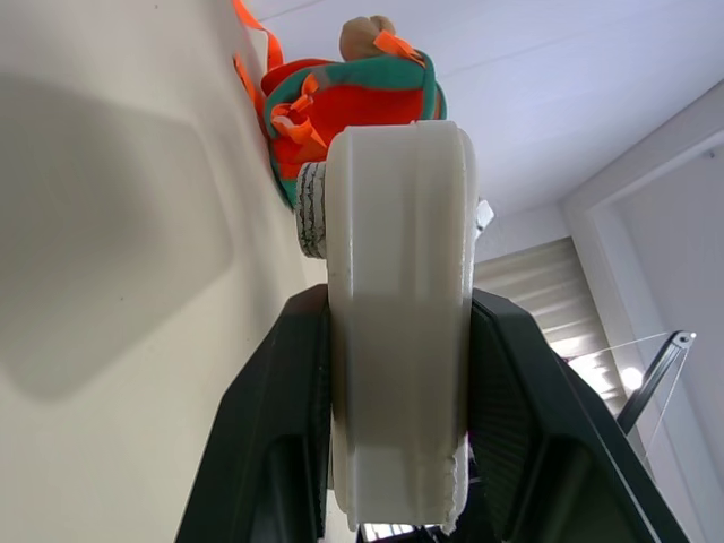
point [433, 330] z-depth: 8.0 cm
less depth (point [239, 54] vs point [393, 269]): point [393, 269]
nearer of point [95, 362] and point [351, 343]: point [351, 343]
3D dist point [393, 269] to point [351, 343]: 1.5 cm
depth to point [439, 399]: 8.2 cm
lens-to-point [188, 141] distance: 20.5 cm
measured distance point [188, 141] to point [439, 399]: 17.6 cm
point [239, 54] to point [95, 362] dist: 33.2 cm
